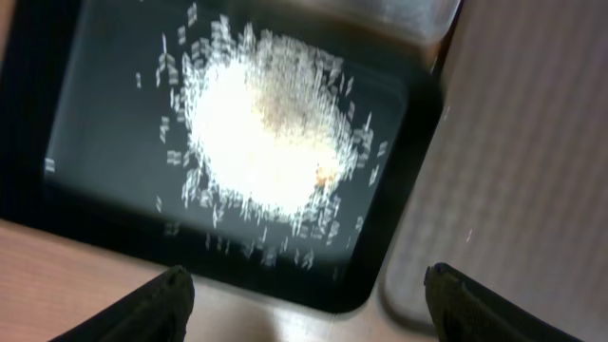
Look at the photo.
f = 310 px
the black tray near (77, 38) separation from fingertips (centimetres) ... 24.4
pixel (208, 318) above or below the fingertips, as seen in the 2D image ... below
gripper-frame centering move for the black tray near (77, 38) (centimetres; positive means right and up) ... -16.5, 6.2
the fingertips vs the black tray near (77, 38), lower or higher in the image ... lower
